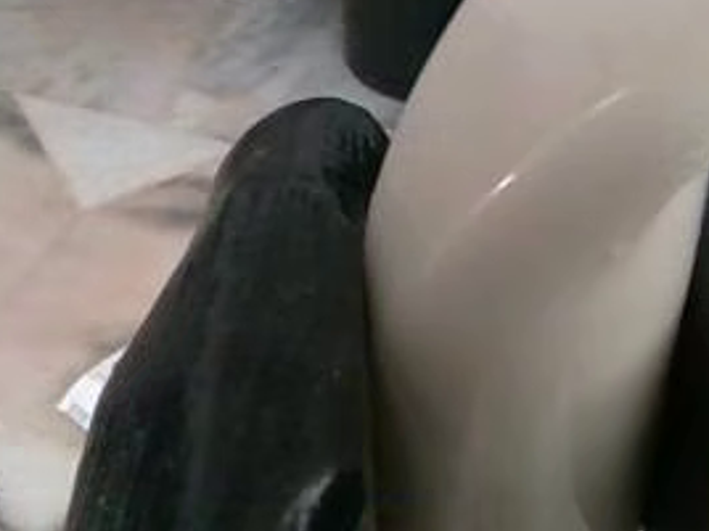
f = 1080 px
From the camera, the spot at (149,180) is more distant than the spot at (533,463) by 1.16 m.
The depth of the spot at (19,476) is 0.95 m.
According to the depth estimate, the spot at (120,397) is 0.06 m from the camera.
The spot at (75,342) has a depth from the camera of 1.05 m.
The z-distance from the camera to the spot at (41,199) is 1.19 m.
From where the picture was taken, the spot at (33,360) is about 1.03 m away.
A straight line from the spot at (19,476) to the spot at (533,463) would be 0.94 m long.
